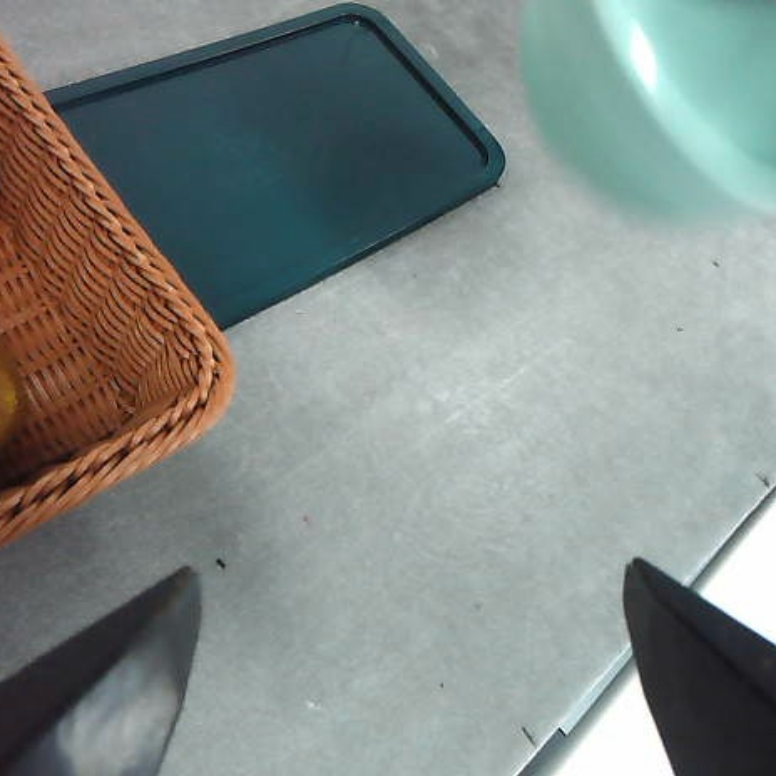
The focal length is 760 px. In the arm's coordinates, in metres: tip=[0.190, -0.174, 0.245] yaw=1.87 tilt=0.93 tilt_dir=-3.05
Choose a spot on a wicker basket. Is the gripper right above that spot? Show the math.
Wicker basket: at (126, 363)
Spot straight below the gripper: (268, 755)
Gap right in the image ≈ -0.082 m
Gap up in the image ≈ 0.153 m
Image right, in the arm's axes = (cos(yaw), sin(yaw)) = (cos(1.87), sin(1.87)) = (-0.295, 0.956)
Image up, in the arm's axes = (-sin(yaw), cos(yaw)) = (-0.956, -0.295)
Move = gap right × image right + gap up × image up = -0.082 × (-0.295, 0.956) + 0.153 × (-0.956, -0.295) = (-0.122, -0.124) m
New position = tip + move = (0.190, -0.174) + (-0.122, -0.124) = (0.068, -0.298) m
Length of the move = √((-0.122)² + (-0.124)²) = 0.174 m
Lined up (within 0.02 m)? 0.174 ≥ 0.02, so no
